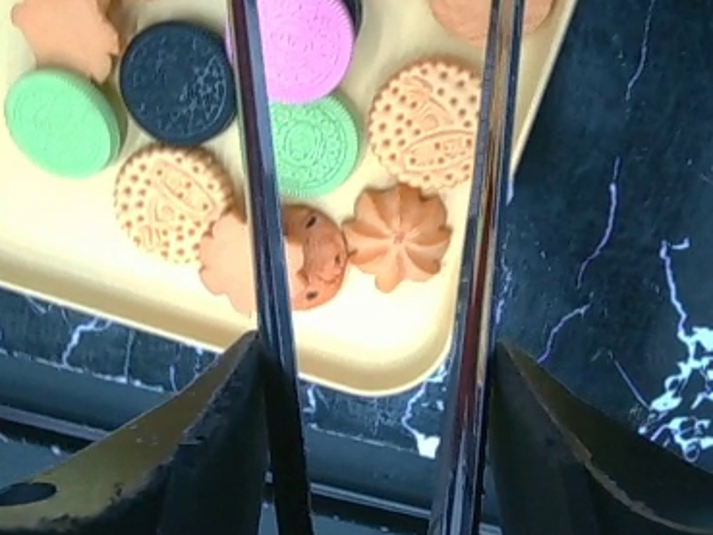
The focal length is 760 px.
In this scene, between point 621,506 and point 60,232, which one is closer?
point 621,506

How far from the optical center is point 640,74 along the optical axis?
273mm

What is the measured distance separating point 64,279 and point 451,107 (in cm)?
17.7

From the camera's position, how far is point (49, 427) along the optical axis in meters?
0.369

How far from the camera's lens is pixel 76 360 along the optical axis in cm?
34.4

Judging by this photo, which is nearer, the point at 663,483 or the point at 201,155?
the point at 663,483

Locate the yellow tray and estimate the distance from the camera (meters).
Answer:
(4, 205), 0.318 meters

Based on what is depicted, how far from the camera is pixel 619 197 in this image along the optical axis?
29.0 centimetres

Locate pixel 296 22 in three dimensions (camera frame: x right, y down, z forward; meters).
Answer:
(-0.021, -0.085, 0.261)

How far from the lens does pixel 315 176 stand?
0.291 meters

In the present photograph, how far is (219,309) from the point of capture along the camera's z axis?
0.319 meters

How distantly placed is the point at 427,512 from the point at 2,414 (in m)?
0.212

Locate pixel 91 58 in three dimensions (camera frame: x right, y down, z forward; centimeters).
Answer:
(-9.6, -7.6, 27.7)

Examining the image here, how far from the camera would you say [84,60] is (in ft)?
0.914

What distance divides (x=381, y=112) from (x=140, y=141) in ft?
0.321

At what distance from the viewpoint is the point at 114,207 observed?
302 mm

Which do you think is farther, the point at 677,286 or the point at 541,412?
the point at 677,286

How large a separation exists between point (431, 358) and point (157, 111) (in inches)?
5.68
